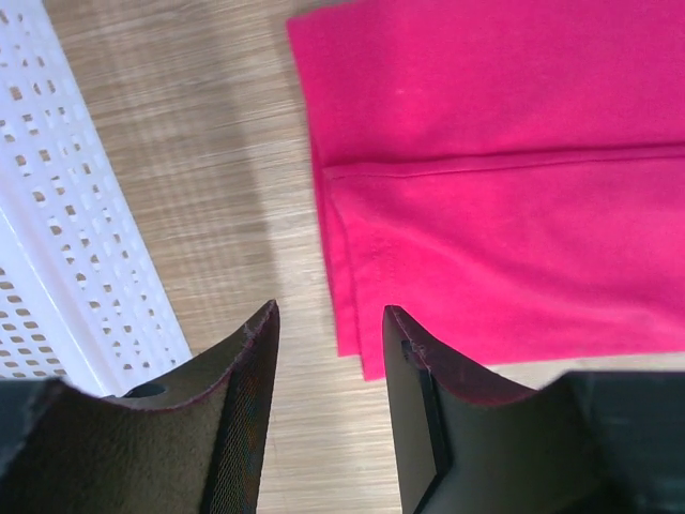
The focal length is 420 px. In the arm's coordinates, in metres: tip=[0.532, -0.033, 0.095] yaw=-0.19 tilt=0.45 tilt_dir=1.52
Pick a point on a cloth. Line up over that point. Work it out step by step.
Cloth: pixel (498, 139)
Spot straight below the gripper: (344, 233)
Error right in the image ≈ 0.070 m
Error up in the image ≈ 0.049 m
Image right, in the arm's axes = (cos(yaw), sin(yaw)) = (cos(-0.19), sin(-0.19)) = (0.982, -0.189)
Image up, in the arm's axes = (-sin(yaw), cos(yaw)) = (0.189, 0.982)
Move = error right × image right + error up × image up = 0.070 × (0.982, -0.189) + 0.049 × (0.189, 0.982) = (0.078, 0.035) m
New position = tip + move = (0.532, -0.033) + (0.078, 0.035) = (0.610, 0.002) m
Distance to move = √(0.078² + 0.035²) = 0.085 m
Already lined up (within 0.02 m)? 0.085 ≥ 0.02, so no
